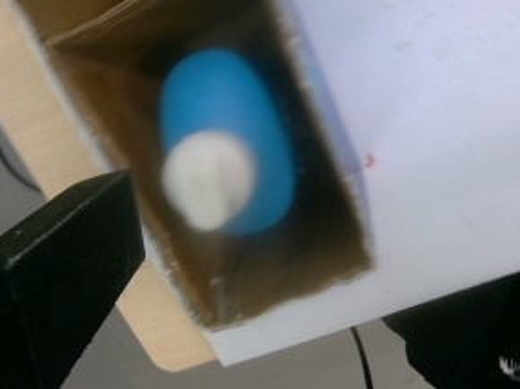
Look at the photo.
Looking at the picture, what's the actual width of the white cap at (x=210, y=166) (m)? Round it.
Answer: 0.03
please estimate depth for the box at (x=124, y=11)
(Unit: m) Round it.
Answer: 0.17
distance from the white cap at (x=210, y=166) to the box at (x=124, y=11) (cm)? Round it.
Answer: 8
